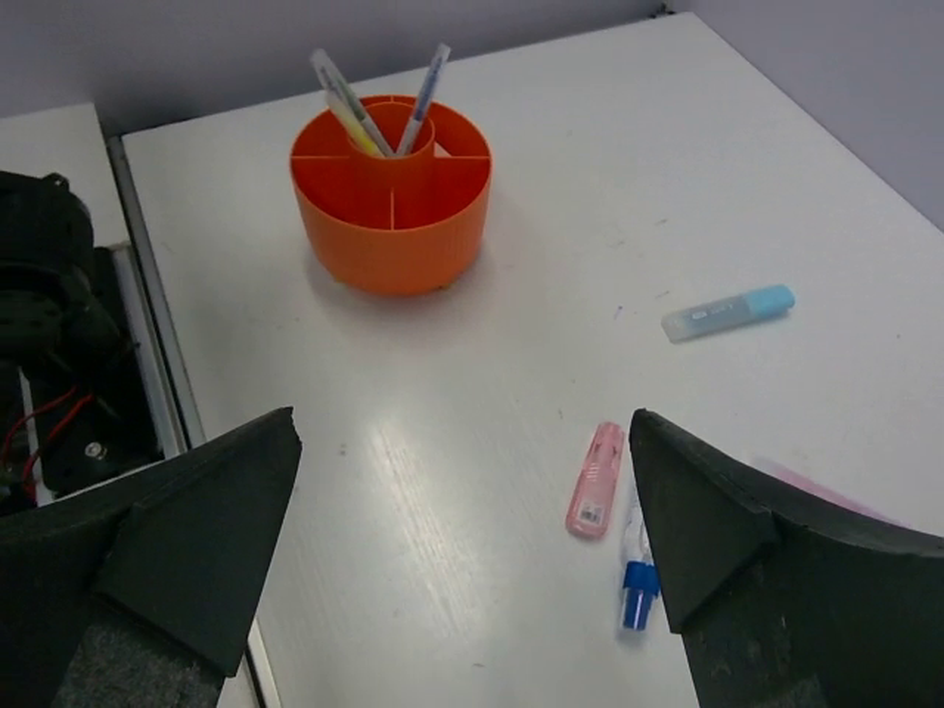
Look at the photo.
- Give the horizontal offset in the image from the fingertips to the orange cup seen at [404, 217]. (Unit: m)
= 0.056 to the left
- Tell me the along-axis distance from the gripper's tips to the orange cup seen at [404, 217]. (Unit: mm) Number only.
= 274
